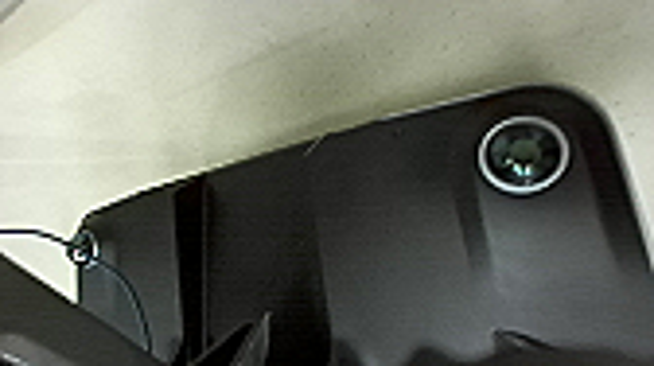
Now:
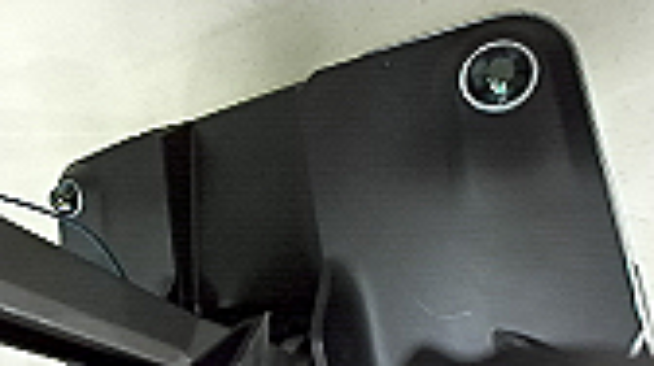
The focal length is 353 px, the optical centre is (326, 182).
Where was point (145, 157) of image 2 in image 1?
[160, 211]
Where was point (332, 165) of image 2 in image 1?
[341, 238]
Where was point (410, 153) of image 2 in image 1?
[424, 231]
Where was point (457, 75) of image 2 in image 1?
[476, 150]
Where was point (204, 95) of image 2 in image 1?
[224, 136]
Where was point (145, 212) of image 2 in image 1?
[156, 267]
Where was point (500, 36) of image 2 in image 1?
[523, 111]
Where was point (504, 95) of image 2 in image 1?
[529, 177]
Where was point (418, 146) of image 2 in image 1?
[433, 223]
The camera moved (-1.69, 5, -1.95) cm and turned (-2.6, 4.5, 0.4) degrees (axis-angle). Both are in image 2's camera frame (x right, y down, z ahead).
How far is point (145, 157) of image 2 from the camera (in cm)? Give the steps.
Same point in image 1: (160, 211)
Lens distortion: small
Without the rotation = (160, 211) rotated by (2.6, -4.5, -0.4) degrees = (125, 197)
Disparity in y = 197 − 157 = 40 px
Pixels from centre = 197 − 182 = 15 px
Depth = (focal length × move down − pixels from centre × move ahead) / disparity = (353 × 5 − 15 × (-1.95)) / 40 = (1765 − (-29.25)) / 40 = 1794.25 / 40 = 44.9 cm
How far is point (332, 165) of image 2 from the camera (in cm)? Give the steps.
Same point in image 1: (341, 238)
Lens distortion: small
Without the rotation = (341, 238) rotated by (2.6, -4.5, -0.4) degrees = (314, 222)
Disparity in y = 222 − 165 = 57 px
Pixels from centre = 222 − 182 = 40 px
Depth = (focal length × move down − pixels from centre × move ahead) / disparity = (353 × 5 − 40 × (-1.95)) / 57 = (1765 − (-78)) / 57 = 1843 / 57 = 32.3 cm
